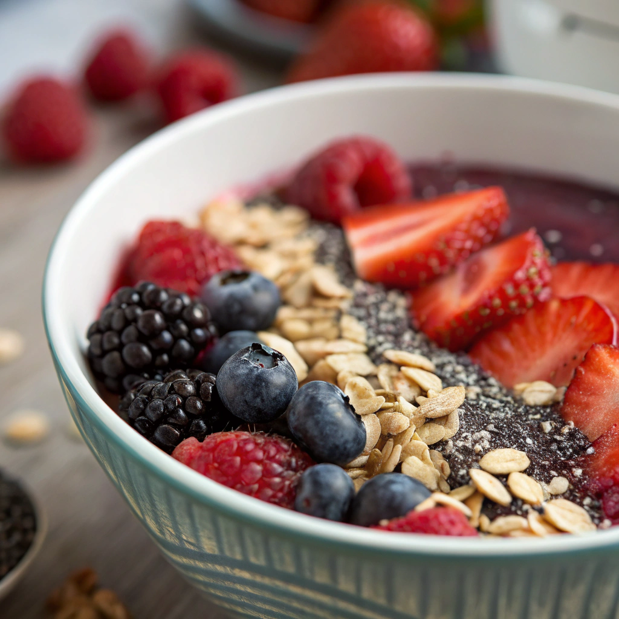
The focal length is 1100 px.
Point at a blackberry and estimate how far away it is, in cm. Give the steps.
Location: (147, 335)
Edge pixels: (88, 359), (207, 309)
Size in pixels = √((207 - 88)² + (359 - 309)²) = 129 px
Real size ≈ 2.4 cm
Distance from the camera = focal length · real size / size in pixels = 1100 · 2.4 / 129 = 20.5 cm
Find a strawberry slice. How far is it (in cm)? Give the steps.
Location: (422, 235)
Edge pixels: (353, 256), (508, 210)
Size in pixels = √((508 - 353)² + (256 - 210)²) = 162 px
Real size ≈ 3.5 cm
Distance from the camera = focal length · real size / size in pixels = 1100 · 3.5 / 162 = 23.8 cm
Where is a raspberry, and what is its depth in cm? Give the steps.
Location: (249, 463)
Edge pixels: (176, 448), (300, 475)
Size in pixels = √((300 - 176)² + (475 - 448)²) = 127 px
Real size ≈ 2.1 cm
Distance from the camera = focal length · real size / size in pixels = 1100 · 2.1 / 127 = 18.2 cm
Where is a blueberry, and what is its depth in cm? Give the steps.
Location: (326, 423)
Edge pixels: (300, 388), (353, 459)
Size in pixels = √((353 - 300)² + (459 - 388)²) = 89 px
Real size ≈ 1.5 cm
Distance from the camera = focal length · real size / size in pixels = 1100 · 1.5 / 89 = 18.5 cm
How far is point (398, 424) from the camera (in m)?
0.19
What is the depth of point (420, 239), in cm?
23.8
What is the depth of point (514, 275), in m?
0.22
